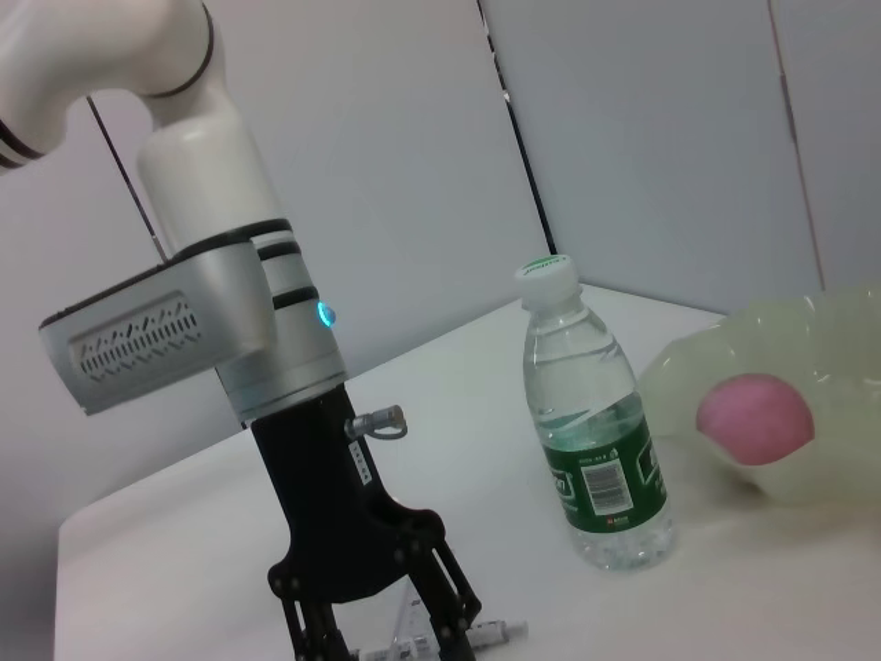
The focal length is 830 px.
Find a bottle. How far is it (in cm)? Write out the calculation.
Pixel: (596, 435)
Opposite edges: (537, 260), (639, 567)
Size in the image = √((639 − 537)² + (567 − 260)²) = 324 px
Real size ≈ 18.5 cm
Distance = focal length × real size / size in the image = 830 × 18.5 / 324 = 47.4 cm
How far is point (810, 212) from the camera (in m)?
0.61
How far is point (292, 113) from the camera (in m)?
0.85
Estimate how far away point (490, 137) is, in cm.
92.9
